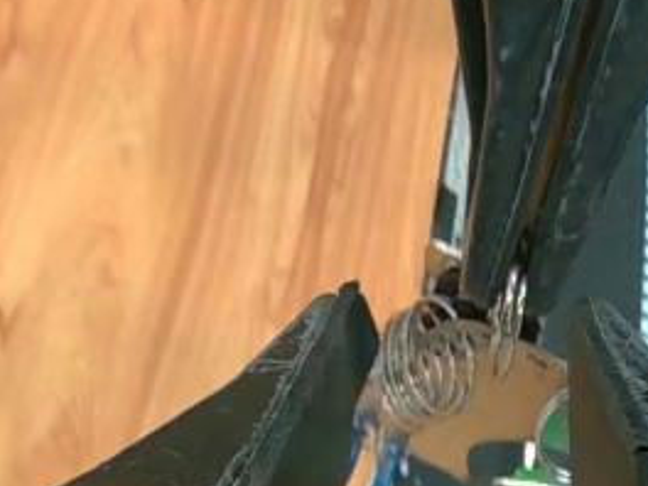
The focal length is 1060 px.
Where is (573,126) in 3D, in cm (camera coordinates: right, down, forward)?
(3.5, -1.6, 14.6)

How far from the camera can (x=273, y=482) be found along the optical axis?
0.09m

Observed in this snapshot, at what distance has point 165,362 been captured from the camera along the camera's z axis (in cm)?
54.6

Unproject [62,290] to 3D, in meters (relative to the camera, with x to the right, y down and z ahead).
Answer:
(-0.129, 0.023, 0.560)

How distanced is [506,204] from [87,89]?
1.587 ft

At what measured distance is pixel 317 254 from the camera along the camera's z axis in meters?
0.57

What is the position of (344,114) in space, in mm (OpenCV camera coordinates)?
(13, -74, 605)

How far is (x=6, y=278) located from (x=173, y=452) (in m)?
0.49

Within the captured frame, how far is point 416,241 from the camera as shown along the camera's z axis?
576 mm

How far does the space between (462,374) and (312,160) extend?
41.9cm

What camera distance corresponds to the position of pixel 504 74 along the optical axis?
0.14m

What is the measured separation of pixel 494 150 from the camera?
151mm

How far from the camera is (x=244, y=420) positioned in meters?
0.10

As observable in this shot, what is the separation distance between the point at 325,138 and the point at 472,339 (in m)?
0.43

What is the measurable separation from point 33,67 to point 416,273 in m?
0.24

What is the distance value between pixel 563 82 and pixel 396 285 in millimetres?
425

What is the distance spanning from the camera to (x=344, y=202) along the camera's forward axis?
584 millimetres

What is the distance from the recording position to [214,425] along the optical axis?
0.10 m
